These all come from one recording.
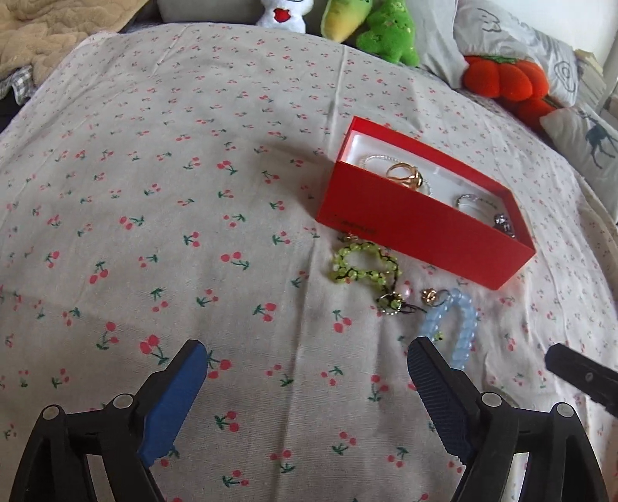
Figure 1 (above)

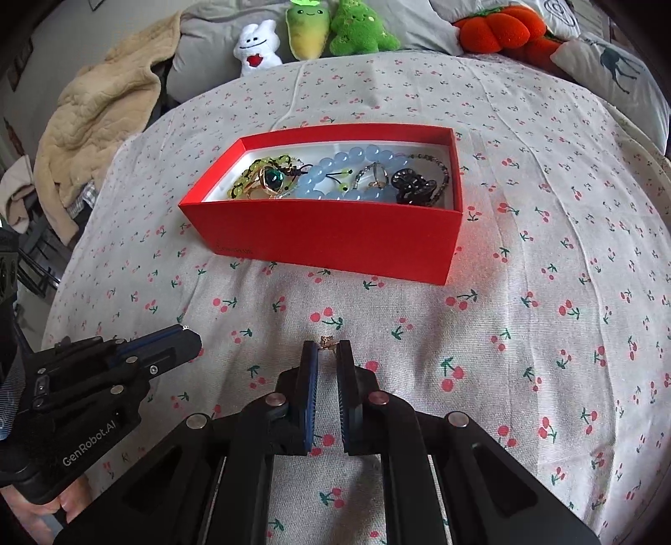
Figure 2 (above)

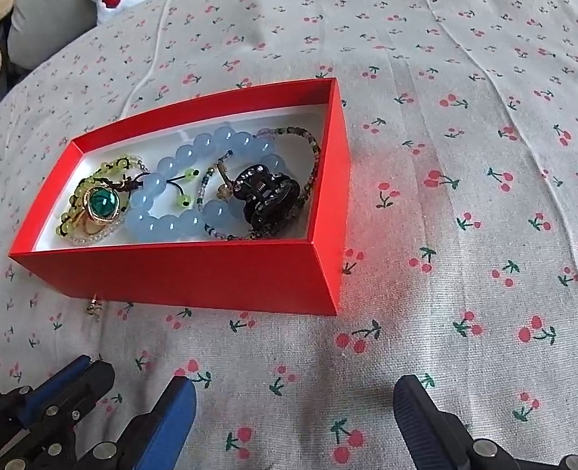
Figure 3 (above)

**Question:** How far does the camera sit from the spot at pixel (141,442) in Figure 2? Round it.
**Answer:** 12 centimetres

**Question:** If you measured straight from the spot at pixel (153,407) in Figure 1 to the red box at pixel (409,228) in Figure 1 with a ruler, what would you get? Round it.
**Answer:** 19 centimetres

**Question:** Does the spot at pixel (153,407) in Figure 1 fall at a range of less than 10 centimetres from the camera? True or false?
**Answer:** true

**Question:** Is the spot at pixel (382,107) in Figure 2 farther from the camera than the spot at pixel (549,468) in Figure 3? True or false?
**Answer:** true

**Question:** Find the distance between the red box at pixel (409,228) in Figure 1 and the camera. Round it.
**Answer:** 20 centimetres

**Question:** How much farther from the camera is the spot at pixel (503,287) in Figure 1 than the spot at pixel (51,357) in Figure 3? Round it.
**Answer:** 6 centimetres

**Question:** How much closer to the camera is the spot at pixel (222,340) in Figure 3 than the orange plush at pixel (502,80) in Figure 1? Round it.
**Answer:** 44 centimetres

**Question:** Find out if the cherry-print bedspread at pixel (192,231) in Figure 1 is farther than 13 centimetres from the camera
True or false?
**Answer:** true

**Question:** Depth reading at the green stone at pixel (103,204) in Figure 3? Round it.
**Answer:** 16 centimetres

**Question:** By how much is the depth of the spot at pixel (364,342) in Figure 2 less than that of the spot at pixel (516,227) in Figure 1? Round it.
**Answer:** 7 centimetres

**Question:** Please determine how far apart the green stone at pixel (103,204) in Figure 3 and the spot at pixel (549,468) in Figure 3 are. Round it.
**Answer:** 21 centimetres

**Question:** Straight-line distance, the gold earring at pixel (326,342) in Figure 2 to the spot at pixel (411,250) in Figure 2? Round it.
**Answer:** 7 centimetres

